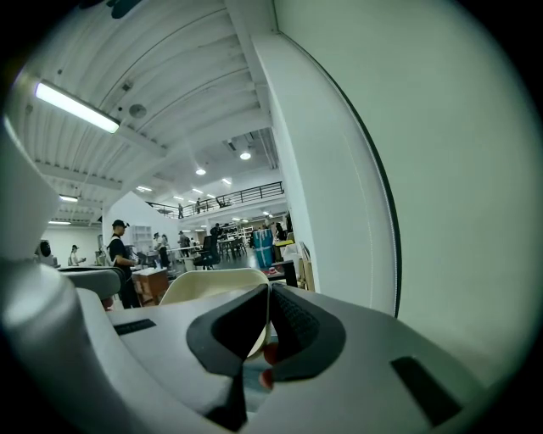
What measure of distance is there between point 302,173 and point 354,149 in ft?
0.580

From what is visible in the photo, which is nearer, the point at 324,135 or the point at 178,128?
the point at 324,135

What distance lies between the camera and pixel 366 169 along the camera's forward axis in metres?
0.295

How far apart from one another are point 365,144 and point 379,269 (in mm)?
362

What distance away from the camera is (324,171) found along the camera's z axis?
1.029ft

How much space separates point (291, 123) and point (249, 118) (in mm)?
1828

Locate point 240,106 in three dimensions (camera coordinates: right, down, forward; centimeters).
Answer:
(-46.0, -164.2, 150.2)

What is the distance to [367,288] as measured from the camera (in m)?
0.275

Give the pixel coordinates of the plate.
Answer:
(212,286)

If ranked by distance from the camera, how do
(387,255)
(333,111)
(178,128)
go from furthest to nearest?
(178,128)
(333,111)
(387,255)

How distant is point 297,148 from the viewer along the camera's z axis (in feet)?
1.078

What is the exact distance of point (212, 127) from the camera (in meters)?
1.685

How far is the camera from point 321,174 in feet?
1.031

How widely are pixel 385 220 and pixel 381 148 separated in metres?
0.194

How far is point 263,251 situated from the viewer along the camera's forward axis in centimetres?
295.7

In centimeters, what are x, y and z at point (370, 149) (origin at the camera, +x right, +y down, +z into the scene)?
(28.4, -19.5, 28.6)

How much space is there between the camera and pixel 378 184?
28.6cm

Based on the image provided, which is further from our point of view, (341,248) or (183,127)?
(183,127)
